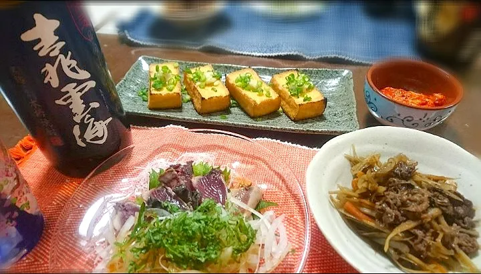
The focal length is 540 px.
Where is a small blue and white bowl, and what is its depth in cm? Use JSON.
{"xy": [411, 83], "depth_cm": 61.7}
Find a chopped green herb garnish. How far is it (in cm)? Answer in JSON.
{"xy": [190, 237], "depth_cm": 44.5}
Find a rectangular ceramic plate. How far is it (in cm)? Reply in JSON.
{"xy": [235, 116], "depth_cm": 63.4}
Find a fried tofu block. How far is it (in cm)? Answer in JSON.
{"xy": [300, 102], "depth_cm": 61.7}
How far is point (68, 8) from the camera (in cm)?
45.5
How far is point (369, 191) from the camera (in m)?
0.473
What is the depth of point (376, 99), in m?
0.582
